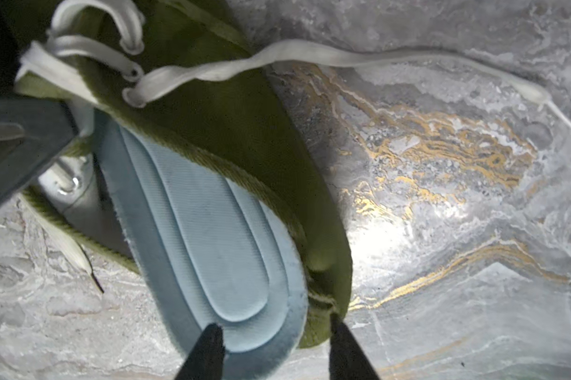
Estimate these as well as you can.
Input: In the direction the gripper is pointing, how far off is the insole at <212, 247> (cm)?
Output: 5.6 centimeters
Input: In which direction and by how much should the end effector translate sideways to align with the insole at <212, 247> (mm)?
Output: 32 millimeters to the left
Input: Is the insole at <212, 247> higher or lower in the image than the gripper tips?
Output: higher
